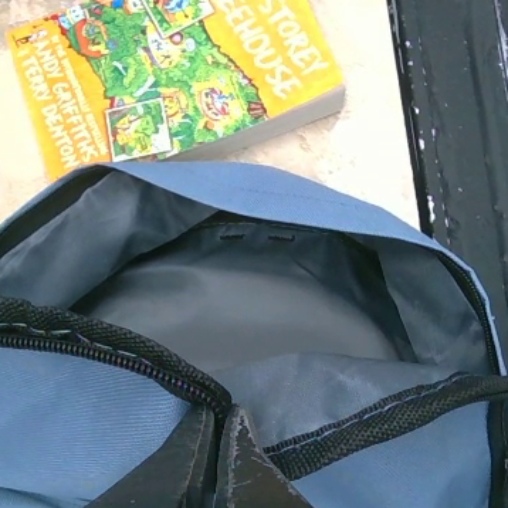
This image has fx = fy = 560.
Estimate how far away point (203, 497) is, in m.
0.089
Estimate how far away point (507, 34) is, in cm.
36.0
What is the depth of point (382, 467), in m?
0.214
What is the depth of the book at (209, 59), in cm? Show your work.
Real size ≈ 19.6 cm
Edge pixels: (31, 114), (318, 26)
Size in the image = sqrt((318 - 31)^2 + (114 - 26)^2) = 300 px
Depth = focal length * real size / size in the image = 560 * 19.6 / 300 = 36.6 cm
